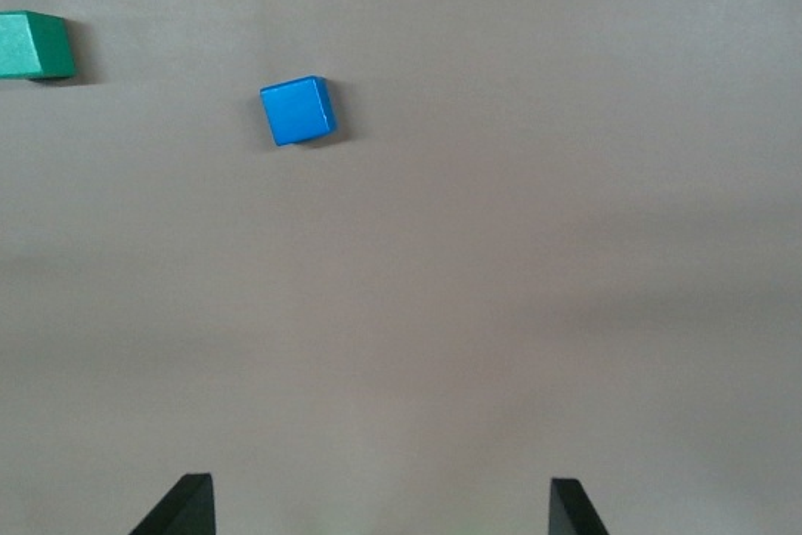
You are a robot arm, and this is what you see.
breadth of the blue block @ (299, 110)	55 millimeters
